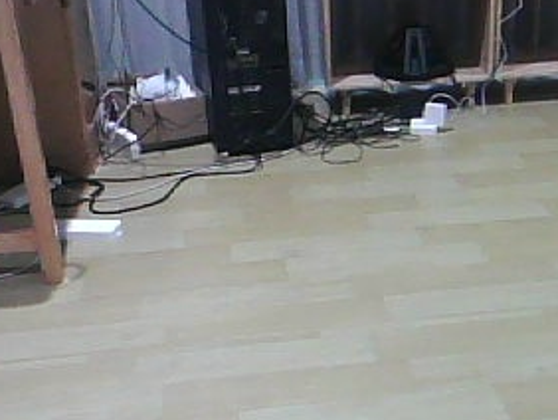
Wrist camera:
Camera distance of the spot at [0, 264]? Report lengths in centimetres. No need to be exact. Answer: 246cm.
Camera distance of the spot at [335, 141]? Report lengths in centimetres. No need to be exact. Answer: 323cm.
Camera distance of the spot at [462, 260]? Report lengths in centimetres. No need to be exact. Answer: 232cm.
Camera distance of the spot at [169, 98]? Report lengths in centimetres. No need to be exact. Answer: 321cm.
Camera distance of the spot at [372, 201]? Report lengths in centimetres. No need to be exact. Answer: 271cm.
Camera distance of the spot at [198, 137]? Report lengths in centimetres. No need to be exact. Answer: 326cm.
